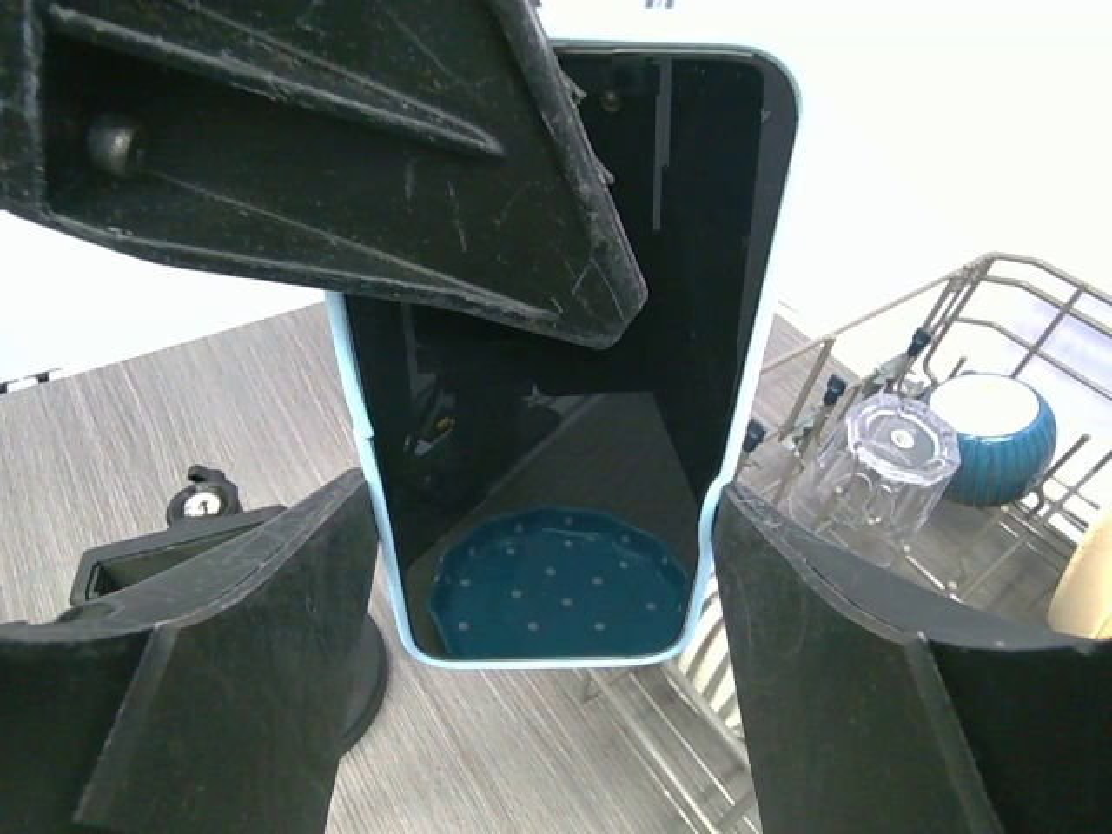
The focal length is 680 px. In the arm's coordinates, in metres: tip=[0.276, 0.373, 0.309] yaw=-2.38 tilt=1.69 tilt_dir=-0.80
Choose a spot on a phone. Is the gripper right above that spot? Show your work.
Phone: pixel (546, 473)
Spot straight below the gripper: (545, 498)
Gap right in the picture ≈ -0.001 m
Gap up in the picture ≈ 0.000 m
Picture right, in the arm's axes = (cos(yaw), sin(yaw)) = (cos(-2.38), sin(-2.38)) = (-0.724, -0.690)
Picture up, in the arm's axes = (-sin(yaw), cos(yaw)) = (0.690, -0.724)
Move = gap right × picture right + gap up × picture up = -0.001 × (-0.724, -0.690) + 0.000 × (0.690, -0.724) = (0.001, 0.001) m
New position = tip + move = (0.276, 0.373) + (0.001, 0.001) = (0.277, 0.374) m
Length of the move = √(0.001² + 0.001²) = 0.001 m
Lined up (within 0.02 m)? 0.001 < 0.02, so yes
